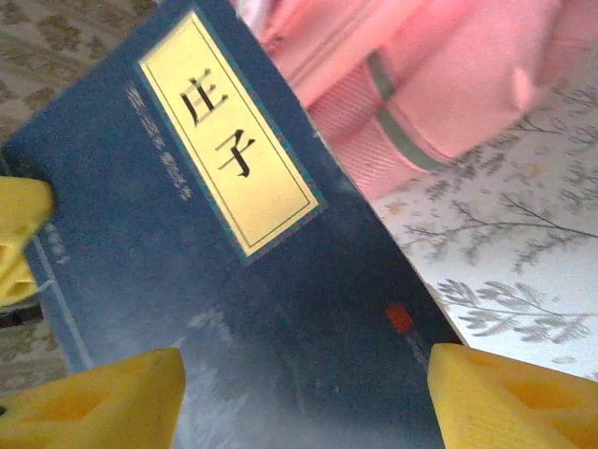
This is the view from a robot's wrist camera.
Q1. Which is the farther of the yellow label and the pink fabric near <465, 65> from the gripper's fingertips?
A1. The pink fabric.

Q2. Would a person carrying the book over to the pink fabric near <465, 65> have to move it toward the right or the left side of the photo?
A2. Right.

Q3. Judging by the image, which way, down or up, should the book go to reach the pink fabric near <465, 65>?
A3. Up.

